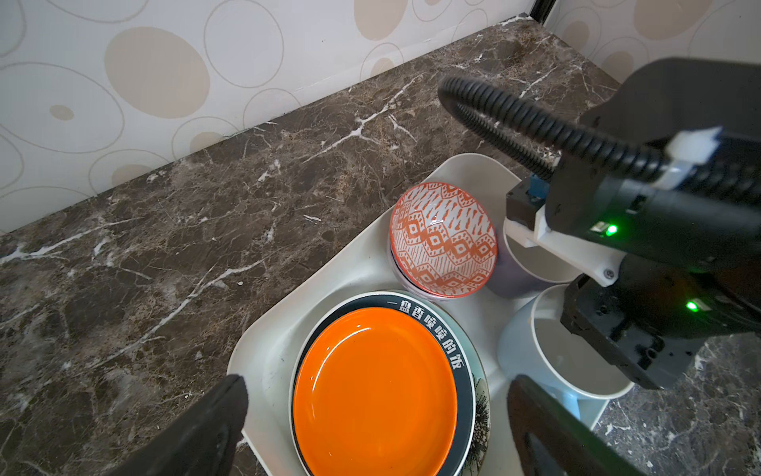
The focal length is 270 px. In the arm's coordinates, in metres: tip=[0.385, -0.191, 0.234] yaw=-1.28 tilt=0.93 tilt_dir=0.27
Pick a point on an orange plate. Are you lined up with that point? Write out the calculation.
Orange plate: pixel (371, 362)
Going straight down, the gripper lands at: (370, 385)
Error right in the picture ≈ 0.001 m
Error up in the picture ≈ 0.020 m
Picture right, in the arm's axes = (cos(yaw), sin(yaw)) = (cos(-1.28), sin(-1.28)) = (0.287, -0.958)
Picture up, in the arm's axes = (-sin(yaw), cos(yaw)) = (0.958, 0.287)
Move = error right × picture right + error up × picture up = 0.001 × (0.287, -0.958) + 0.020 × (0.958, 0.287) = (0.019, 0.005) m
New position = tip + move = (0.385, -0.191) + (0.019, 0.005) = (0.404, -0.186) m
Length of the move = √(0.019² + 0.005²) = 0.01965 m
Lined up (within 0.02 m)? 0.01965 < 0.02, so yes
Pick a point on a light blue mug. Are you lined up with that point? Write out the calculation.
Light blue mug: pixel (514, 342)
Going straight down, the gripper lands at: (370, 385)
Error right in the picture ≈ 0.134 m
Error up in the picture ≈ 0.032 m
Picture right, in the arm's axes = (cos(yaw), sin(yaw)) = (cos(-1.28), sin(-1.28)) = (0.287, -0.958)
Picture up, in the arm's axes = (-sin(yaw), cos(yaw)) = (0.958, 0.287)
Move = error right × picture right + error up × picture up = 0.134 × (0.287, -0.958) + 0.032 × (0.958, 0.287) = (0.069, -0.119) m
New position = tip + move = (0.385, -0.191) + (0.069, -0.119) = (0.454, -0.310) m
Length of the move = √(0.069² + (-0.119)²) = 0.138 m
Lined up (within 0.02 m)? 0.138 ≥ 0.02, so no
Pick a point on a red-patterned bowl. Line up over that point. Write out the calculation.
Red-patterned bowl: pixel (445, 239)
Going straight down, the gripper lands at: (370, 385)
Error right in the picture ≈ 0.090 m
Error up in the picture ≈ 0.145 m
Picture right, in the arm's axes = (cos(yaw), sin(yaw)) = (cos(-1.28), sin(-1.28)) = (0.287, -0.958)
Picture up, in the arm's axes = (-sin(yaw), cos(yaw)) = (0.958, 0.287)
Move = error right × picture right + error up × picture up = 0.090 × (0.287, -0.958) + 0.145 × (0.958, 0.287) = (0.165, -0.045) m
New position = tip + move = (0.385, -0.191) + (0.165, -0.045) = (0.550, -0.236) m
Length of the move = √(0.165² + (-0.045)²) = 0.171 m
Lined up to begin with (within 0.02 m)? 0.171 ≥ 0.02, so no
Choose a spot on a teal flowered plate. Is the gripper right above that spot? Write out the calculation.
Teal flowered plate: pixel (482, 407)
Going straight down, the gripper lands at: (370, 385)
Error right in the picture ≈ 0.114 m
Error up in the picture ≈ -0.021 m
Picture right, in the arm's axes = (cos(yaw), sin(yaw)) = (cos(-1.28), sin(-1.28)) = (0.287, -0.958)
Picture up, in the arm's axes = (-sin(yaw), cos(yaw)) = (0.958, 0.287)
Move = error right × picture right + error up × picture up = 0.114 × (0.287, -0.958) + (-0.021) × (0.958, 0.287) = (0.013, -0.115) m
New position = tip + move = (0.385, -0.191) + (0.013, -0.115) = (0.398, -0.306) m
Length of the move = √(0.013² + (-0.115)²) = 0.116 m
Lined up (within 0.02 m)? 0.116 ≥ 0.02, so no
